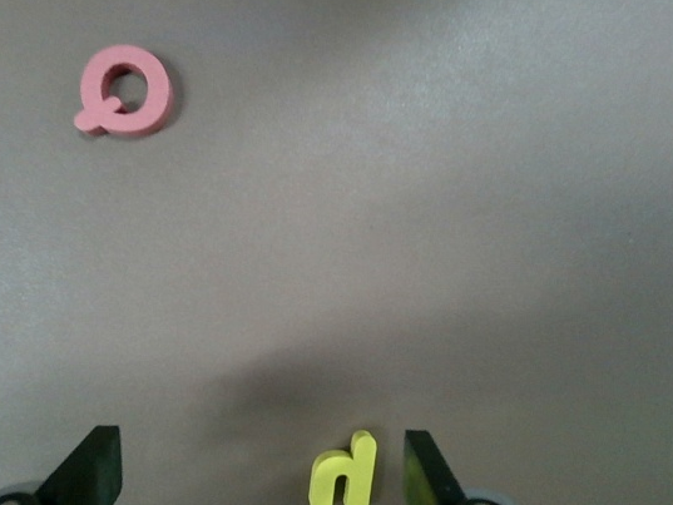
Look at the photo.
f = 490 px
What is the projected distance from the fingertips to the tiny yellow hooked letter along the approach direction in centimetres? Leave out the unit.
2.1
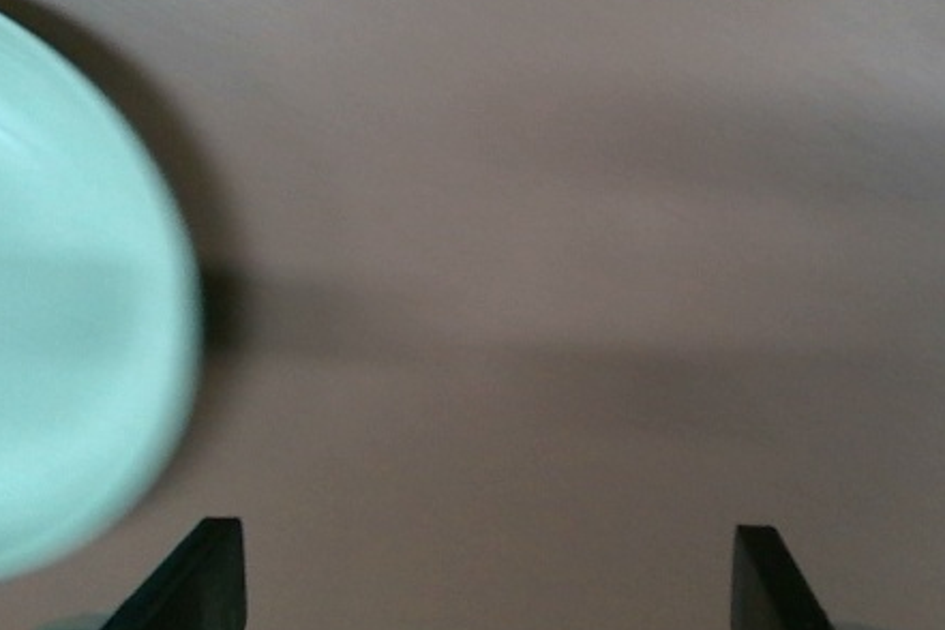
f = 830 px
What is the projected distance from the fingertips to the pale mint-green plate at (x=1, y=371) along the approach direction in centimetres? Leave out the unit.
11.4
